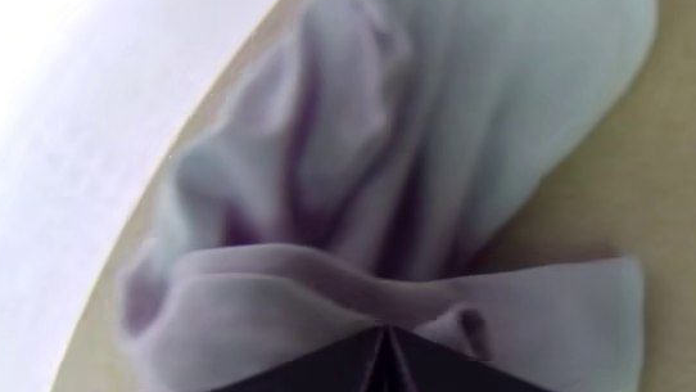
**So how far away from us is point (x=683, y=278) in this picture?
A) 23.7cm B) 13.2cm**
B

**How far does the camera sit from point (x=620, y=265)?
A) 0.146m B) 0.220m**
A

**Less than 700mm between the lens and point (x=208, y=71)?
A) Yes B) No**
A

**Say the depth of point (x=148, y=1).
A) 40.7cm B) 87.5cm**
A

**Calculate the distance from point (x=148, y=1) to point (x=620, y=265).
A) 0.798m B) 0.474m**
B

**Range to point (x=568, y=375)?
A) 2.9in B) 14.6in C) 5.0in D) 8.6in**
C

